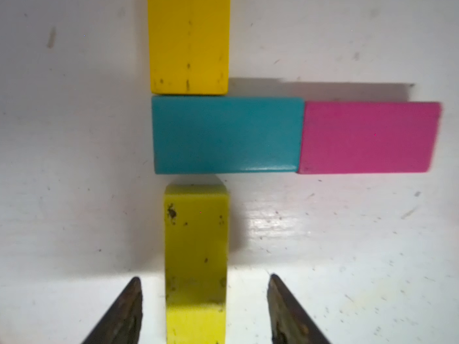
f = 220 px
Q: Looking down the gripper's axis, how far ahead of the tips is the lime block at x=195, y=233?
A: ~8 millimeters.
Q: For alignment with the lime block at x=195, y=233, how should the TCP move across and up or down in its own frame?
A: Left: 3 millimeters, up: 20 millimeters.
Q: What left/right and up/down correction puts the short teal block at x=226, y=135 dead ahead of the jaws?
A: Right: 9 millimeters, up: 58 millimeters.
